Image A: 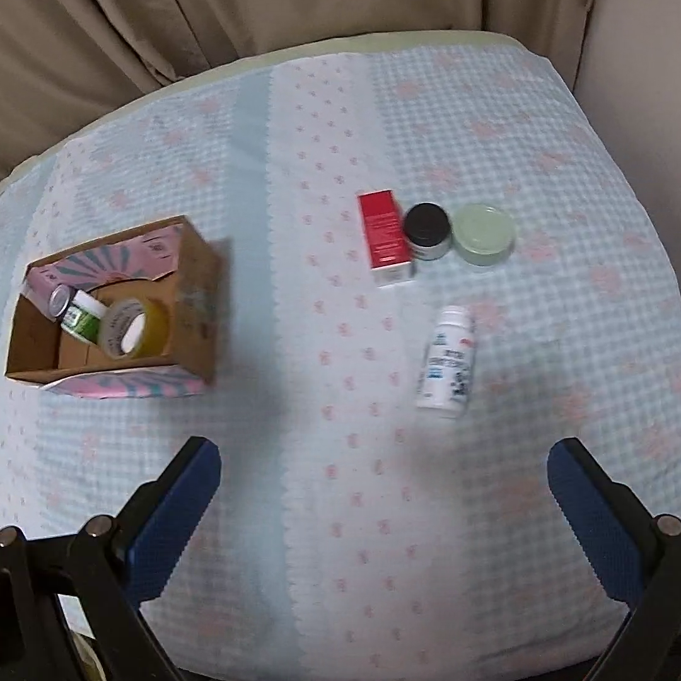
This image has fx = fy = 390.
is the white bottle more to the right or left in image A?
right
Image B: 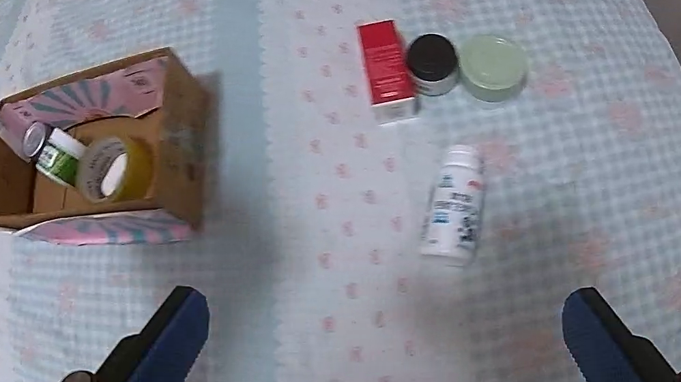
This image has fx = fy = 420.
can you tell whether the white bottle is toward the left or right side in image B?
right
